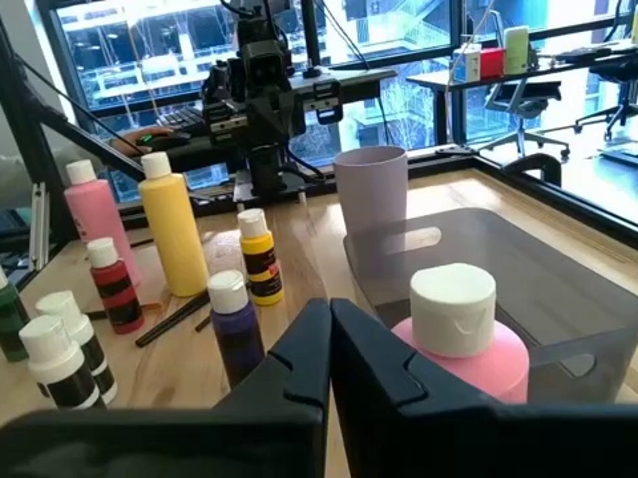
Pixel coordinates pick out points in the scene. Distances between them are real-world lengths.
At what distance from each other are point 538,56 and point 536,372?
102.51 inches

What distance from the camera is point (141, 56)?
338.5cm

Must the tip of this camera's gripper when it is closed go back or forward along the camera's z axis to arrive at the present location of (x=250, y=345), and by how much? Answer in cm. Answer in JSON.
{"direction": "forward", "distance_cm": 20.5}

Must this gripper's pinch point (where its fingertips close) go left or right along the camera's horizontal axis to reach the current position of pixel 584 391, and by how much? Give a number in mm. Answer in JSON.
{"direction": "right", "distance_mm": 146}

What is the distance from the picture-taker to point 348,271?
0.500 meters

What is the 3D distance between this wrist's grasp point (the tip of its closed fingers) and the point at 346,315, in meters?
0.018

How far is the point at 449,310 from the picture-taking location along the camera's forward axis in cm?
13.4

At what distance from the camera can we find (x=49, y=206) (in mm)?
687

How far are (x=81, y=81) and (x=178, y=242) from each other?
143.87 inches

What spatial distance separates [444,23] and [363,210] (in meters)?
3.664

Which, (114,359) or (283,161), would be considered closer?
(114,359)

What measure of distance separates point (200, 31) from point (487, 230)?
3.581 meters

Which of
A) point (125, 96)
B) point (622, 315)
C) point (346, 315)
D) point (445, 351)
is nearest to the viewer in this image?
point (346, 315)

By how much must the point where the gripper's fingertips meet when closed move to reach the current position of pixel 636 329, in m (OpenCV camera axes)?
(0.164, 0.030, 0.127)

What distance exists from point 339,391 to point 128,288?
391 mm

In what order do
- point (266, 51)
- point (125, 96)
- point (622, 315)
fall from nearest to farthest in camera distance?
point (622, 315)
point (266, 51)
point (125, 96)

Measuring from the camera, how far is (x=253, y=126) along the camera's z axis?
0.545 meters

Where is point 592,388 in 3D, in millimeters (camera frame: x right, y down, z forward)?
(154, 85, 252)

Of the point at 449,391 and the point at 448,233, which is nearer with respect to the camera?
the point at 449,391

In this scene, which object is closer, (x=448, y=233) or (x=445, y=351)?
(x=445, y=351)

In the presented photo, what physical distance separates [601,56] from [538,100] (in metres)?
0.885

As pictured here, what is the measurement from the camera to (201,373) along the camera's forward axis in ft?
1.203

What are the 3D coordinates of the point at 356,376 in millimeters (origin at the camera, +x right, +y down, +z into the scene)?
(6, 24, 76)

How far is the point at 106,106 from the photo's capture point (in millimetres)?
3467

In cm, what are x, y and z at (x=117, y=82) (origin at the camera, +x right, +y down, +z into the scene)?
(-165.7, -128.4, 342.2)

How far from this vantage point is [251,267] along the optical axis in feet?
1.431

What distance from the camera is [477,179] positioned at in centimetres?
72.2
